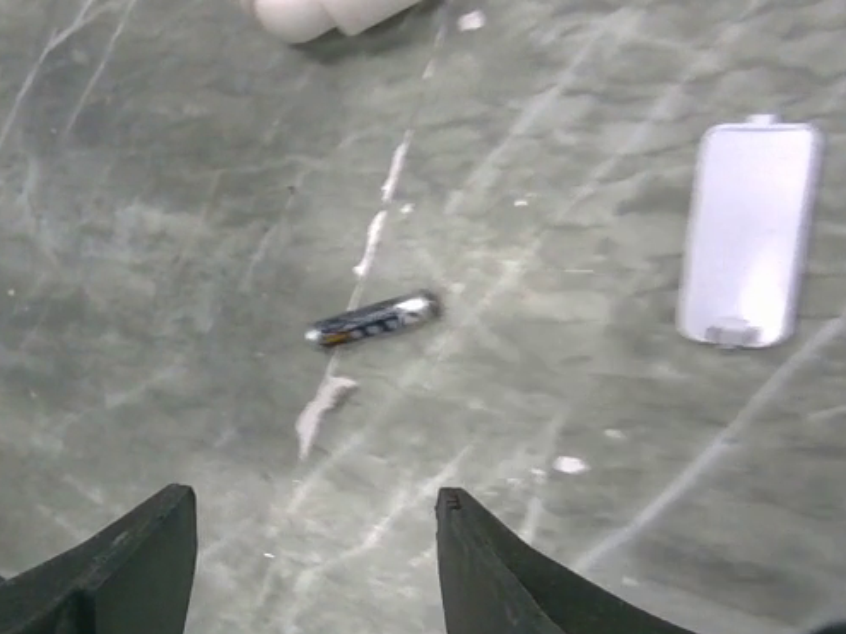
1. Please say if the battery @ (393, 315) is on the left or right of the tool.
right
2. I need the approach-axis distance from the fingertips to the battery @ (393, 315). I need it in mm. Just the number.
93
